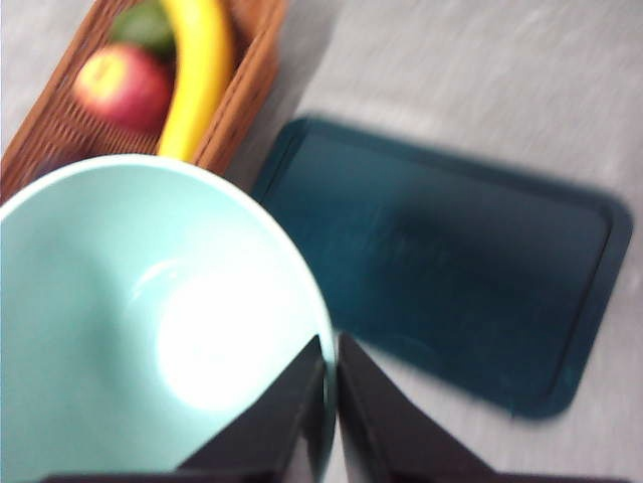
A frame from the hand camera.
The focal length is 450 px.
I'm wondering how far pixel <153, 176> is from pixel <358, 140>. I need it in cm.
about 25.6 centimeters
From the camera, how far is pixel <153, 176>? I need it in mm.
about 129 millimeters
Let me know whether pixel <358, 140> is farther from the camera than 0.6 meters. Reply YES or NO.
NO
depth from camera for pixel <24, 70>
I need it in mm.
about 514 millimeters
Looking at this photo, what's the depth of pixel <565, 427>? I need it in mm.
about 276 millimeters
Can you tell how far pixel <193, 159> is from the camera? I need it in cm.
about 33.3 centimeters
